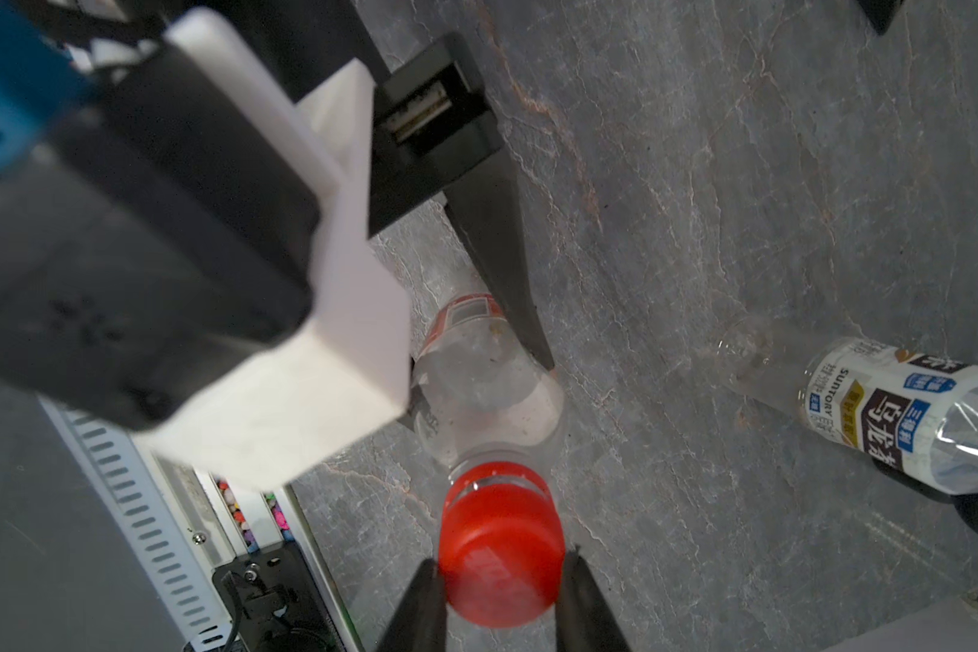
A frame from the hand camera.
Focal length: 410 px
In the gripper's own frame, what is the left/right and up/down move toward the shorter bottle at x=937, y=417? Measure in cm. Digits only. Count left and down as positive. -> -21.4, 2.7
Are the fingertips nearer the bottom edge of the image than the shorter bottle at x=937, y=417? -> yes
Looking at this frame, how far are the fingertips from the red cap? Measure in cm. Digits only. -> 1.7
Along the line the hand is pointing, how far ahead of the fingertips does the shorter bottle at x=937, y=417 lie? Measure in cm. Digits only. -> 10.4
